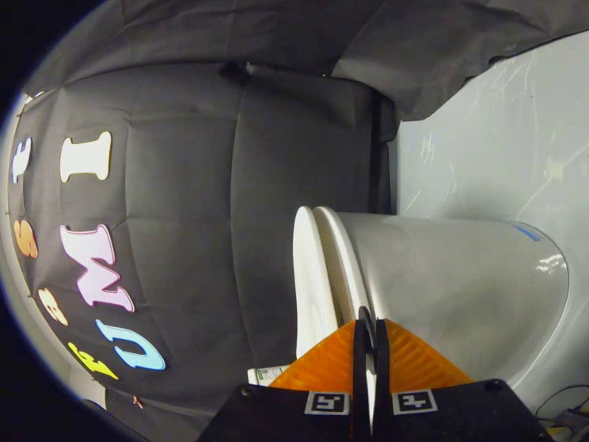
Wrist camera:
**Question:** Distance of the spot at x=469, y=112 from the lens (inches)? Just the number.
**Answer:** 16.7

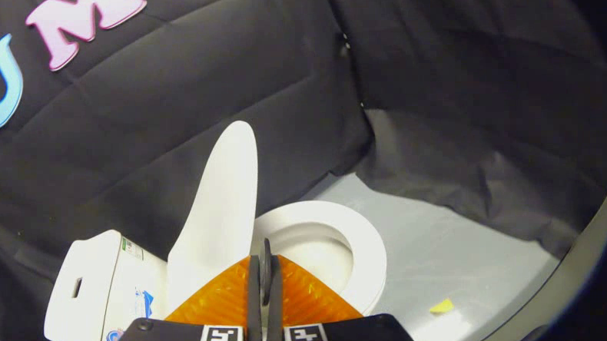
**Question:** Distance of the spot at x=435, y=254 from the lens (inches)? Just the number.
**Answer:** 24.3

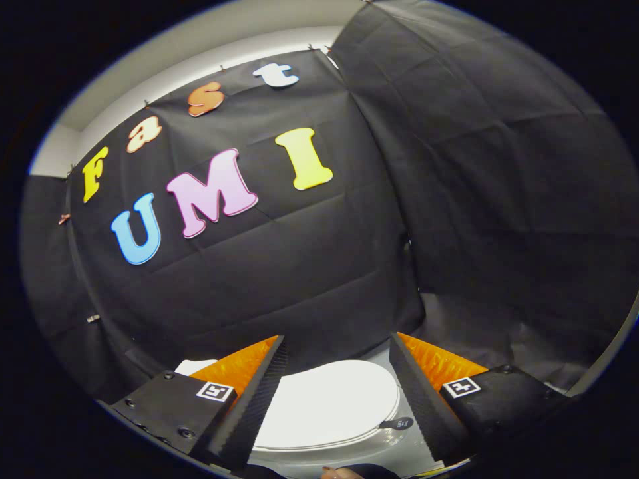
**Question:** Distance of the spot at x=251, y=169 from the lens (inches)? Just the number.
**Answer:** 31.8

